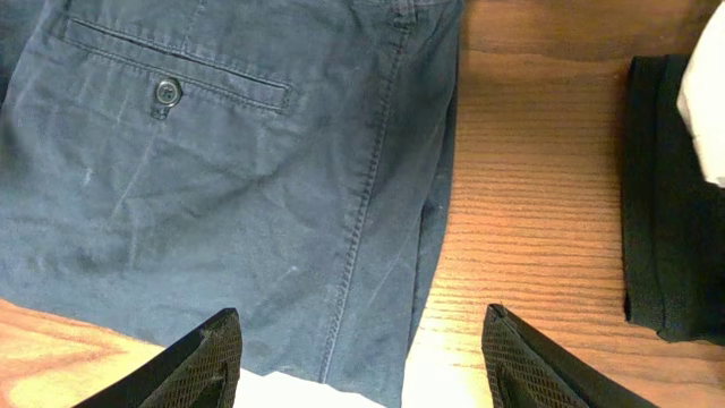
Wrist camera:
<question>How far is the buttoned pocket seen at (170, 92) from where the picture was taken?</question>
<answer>23.3cm, roughly.</answer>
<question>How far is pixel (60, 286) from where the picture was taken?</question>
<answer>24.6cm, roughly.</answer>
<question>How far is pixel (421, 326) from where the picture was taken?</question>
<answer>21.9cm, roughly.</answer>
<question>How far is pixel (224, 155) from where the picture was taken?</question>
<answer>23.0cm, roughly.</answer>
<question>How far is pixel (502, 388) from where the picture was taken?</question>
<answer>8.2cm, roughly.</answer>
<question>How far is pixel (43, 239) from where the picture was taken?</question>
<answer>24.5cm, roughly.</answer>
